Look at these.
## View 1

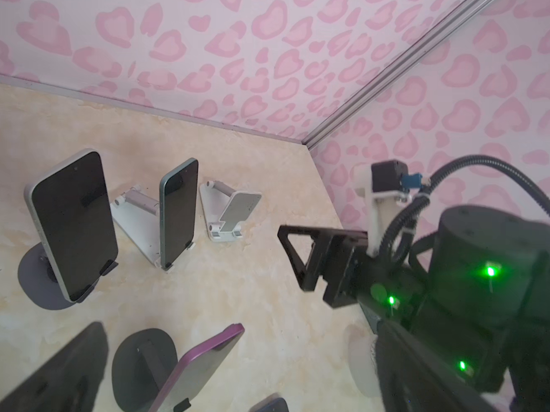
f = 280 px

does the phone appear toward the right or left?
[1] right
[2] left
[2] left
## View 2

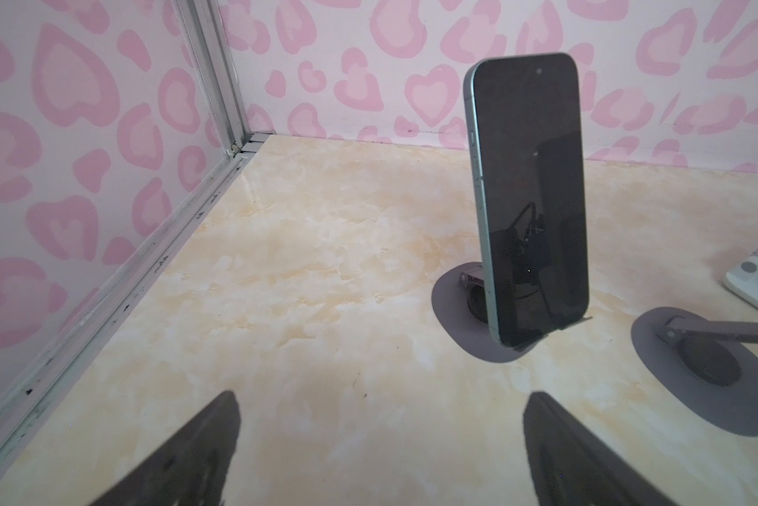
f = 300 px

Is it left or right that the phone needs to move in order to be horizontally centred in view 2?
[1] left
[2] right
[1] left
